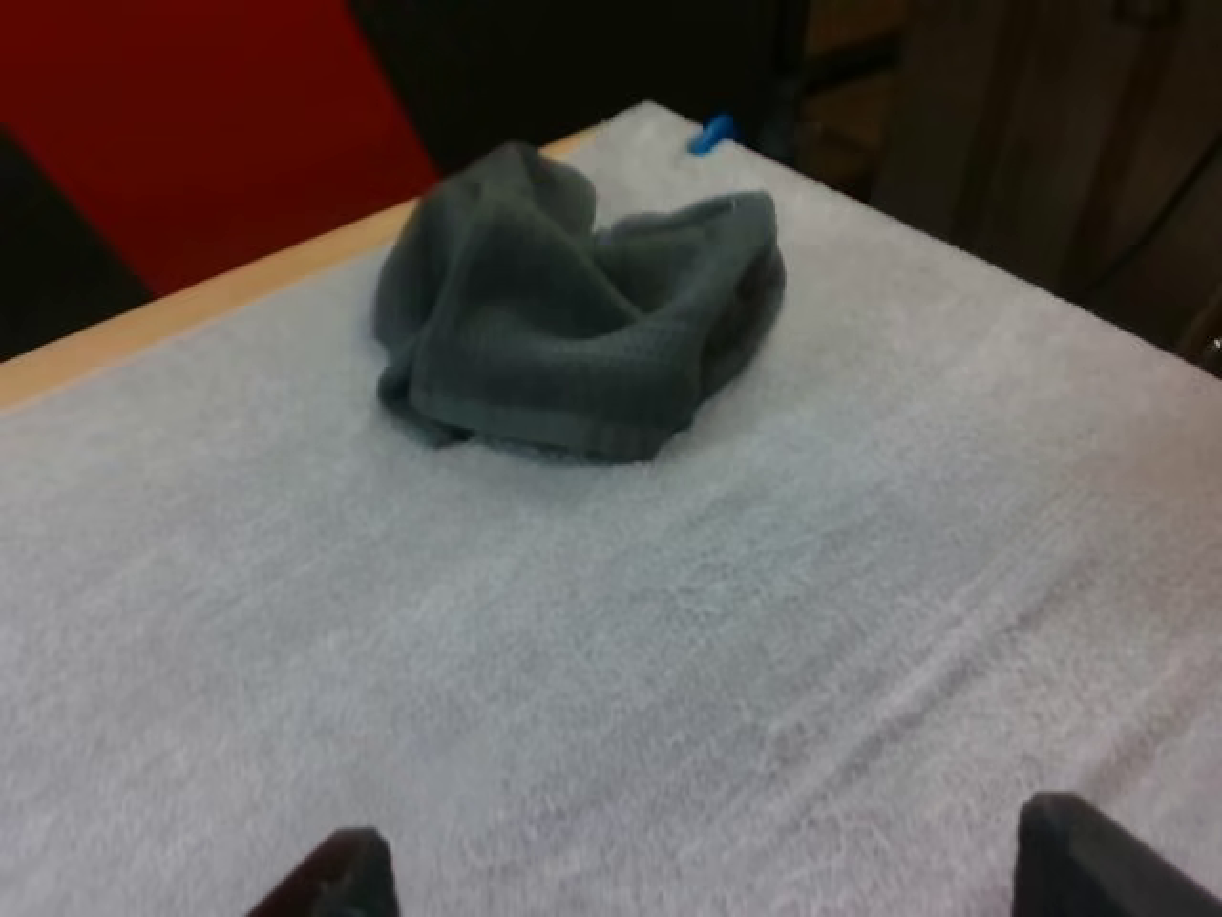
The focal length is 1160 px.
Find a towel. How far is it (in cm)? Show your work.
Position in the image: (573, 316)
Edges: (381, 275), (755, 350)
Span in the image = √((755 − 381)² + (350 − 275)²) = 381 px
Physical span ≈ 20.3 cm
Distance from the camera = focal length × physical span ÷ span in the image = 1160 × 20.3 ÷ 381 = 61.8 cm
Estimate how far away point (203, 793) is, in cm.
43.7
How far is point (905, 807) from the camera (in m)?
0.448
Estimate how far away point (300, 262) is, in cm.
68.0
